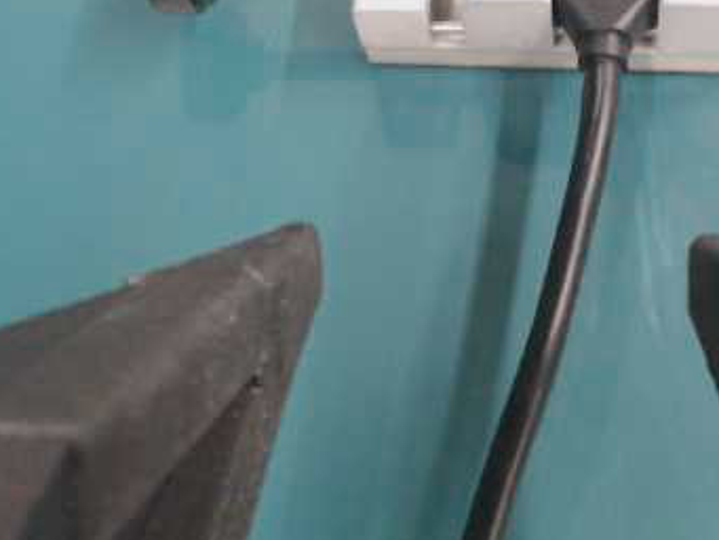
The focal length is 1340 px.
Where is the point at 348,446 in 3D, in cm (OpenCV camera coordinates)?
(-0.2, 2.7, 21.0)

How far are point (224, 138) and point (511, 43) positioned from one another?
53 millimetres

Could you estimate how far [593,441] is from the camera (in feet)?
0.669

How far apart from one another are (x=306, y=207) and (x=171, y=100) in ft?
0.109

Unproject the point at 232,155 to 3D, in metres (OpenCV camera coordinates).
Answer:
(-0.022, -0.020, 0.232)

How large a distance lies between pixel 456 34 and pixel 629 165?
0.119 ft

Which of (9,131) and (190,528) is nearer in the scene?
(190,528)

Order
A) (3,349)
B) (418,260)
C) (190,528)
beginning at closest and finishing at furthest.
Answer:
(3,349)
(190,528)
(418,260)

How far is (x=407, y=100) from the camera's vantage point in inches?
9.09

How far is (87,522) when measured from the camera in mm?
92

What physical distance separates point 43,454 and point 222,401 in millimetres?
33

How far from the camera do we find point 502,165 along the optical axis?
8.80 inches

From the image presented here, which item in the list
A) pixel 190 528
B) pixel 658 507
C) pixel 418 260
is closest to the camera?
pixel 190 528

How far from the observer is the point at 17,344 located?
11.0 cm

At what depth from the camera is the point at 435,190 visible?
0.224 metres

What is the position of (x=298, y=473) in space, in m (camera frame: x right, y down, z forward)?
(-0.009, 0.031, 0.210)

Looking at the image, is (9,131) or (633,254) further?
(9,131)

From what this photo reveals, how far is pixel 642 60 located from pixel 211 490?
119 millimetres

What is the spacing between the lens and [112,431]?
94 mm

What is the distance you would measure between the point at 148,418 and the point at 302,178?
0.130 meters

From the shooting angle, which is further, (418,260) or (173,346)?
(418,260)

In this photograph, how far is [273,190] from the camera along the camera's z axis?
228 millimetres

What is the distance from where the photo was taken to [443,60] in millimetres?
229
